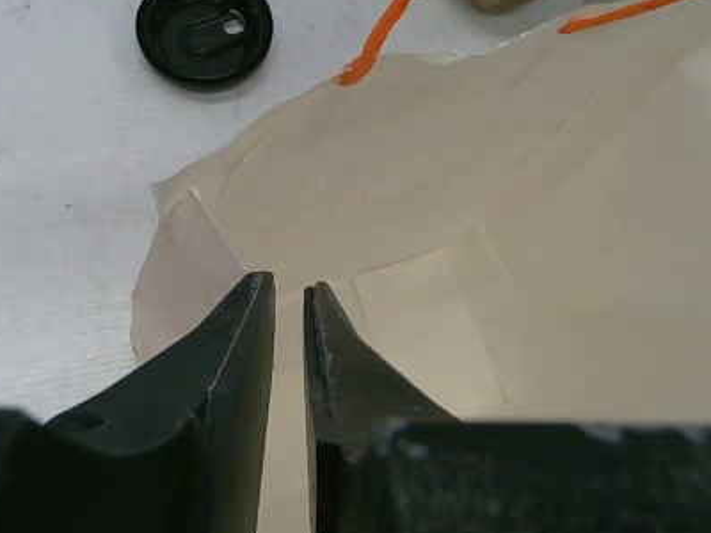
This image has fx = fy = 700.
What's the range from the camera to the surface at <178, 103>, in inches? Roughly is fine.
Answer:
Its depth is about 18 inches.
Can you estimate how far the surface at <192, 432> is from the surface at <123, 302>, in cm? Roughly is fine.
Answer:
My estimate is 36 centimeters.
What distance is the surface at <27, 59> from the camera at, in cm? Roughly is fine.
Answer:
The depth is 43 centimeters.
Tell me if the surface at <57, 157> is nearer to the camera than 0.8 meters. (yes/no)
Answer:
yes
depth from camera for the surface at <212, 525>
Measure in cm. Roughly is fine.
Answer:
The surface at <212, 525> sits about 8 centimeters away.
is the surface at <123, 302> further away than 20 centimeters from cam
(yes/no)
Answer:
yes
